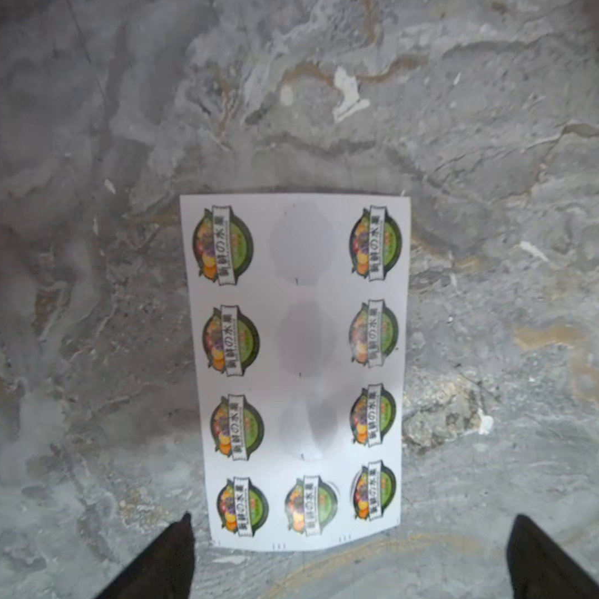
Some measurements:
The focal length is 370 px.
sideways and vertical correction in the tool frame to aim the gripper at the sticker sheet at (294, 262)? 0.018 m left, 0.049 m up.
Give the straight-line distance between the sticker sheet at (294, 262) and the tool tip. Around 0.077 m.
